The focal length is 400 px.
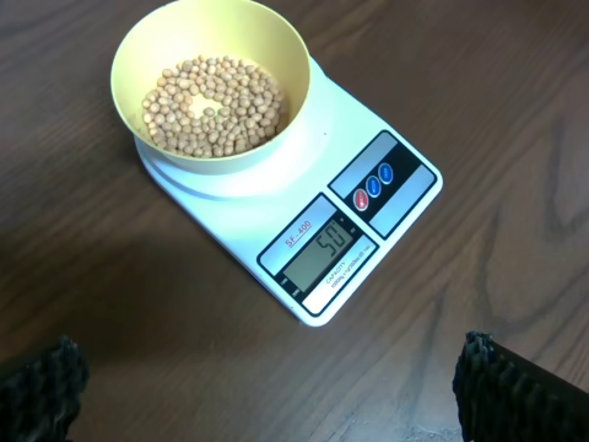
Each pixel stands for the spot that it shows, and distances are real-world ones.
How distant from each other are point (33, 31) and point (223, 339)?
1.036 ft

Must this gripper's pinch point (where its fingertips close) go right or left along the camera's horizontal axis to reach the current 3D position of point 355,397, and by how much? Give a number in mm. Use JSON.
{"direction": "right", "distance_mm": 44}

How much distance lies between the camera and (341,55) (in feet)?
1.169

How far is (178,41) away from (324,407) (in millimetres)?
260

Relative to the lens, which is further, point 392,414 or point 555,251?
point 555,251

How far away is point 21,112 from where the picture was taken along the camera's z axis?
12.00 inches

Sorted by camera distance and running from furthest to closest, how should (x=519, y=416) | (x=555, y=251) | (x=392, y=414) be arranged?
(x=555, y=251), (x=392, y=414), (x=519, y=416)

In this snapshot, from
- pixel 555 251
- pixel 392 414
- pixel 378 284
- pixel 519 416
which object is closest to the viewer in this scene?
pixel 519 416

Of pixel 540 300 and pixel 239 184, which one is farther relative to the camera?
pixel 540 300

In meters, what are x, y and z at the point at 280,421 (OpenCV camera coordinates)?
(-0.009, 0.123, 0.243)

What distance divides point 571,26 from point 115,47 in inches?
16.85

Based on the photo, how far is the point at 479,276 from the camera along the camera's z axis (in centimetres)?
29.2

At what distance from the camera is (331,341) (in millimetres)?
264

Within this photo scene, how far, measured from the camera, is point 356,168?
29.1 centimetres

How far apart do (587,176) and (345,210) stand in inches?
8.35

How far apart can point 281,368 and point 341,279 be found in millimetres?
69

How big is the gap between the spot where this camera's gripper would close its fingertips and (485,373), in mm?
48

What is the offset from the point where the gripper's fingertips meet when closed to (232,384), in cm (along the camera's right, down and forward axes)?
(-3.3, 6.9, 15.2)

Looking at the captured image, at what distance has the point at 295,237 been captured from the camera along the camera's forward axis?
0.880ft

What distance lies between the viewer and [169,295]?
0.263 metres

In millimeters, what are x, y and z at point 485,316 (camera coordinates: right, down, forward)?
(132, 66, 282)

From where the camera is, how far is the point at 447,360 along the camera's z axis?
268 millimetres

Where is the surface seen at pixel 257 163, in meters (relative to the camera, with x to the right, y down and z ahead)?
(-0.025, -0.037, 0.257)

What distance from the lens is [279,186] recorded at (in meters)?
0.272

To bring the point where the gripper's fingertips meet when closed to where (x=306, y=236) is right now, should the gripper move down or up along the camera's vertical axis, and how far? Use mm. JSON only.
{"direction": "up", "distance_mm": 23}

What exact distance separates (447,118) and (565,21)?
0.181 meters
